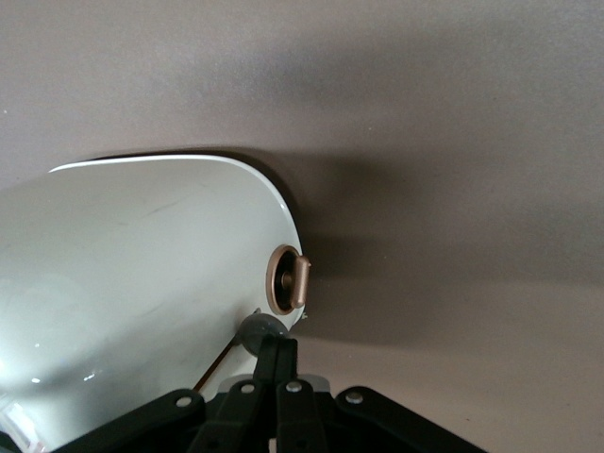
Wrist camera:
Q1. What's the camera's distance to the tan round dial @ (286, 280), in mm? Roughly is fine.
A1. About 206 millimeters from the camera.

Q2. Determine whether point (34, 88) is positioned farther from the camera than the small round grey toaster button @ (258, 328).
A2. yes

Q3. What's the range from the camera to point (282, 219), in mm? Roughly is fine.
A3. Point (282, 219) sits about 214 millimeters away.

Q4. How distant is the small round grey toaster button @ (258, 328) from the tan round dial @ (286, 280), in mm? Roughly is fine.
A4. Just about 49 millimeters.

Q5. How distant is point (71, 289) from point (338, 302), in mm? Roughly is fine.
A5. ~175 millimeters

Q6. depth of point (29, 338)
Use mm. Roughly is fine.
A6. The camera is 108 millimeters from point (29, 338).

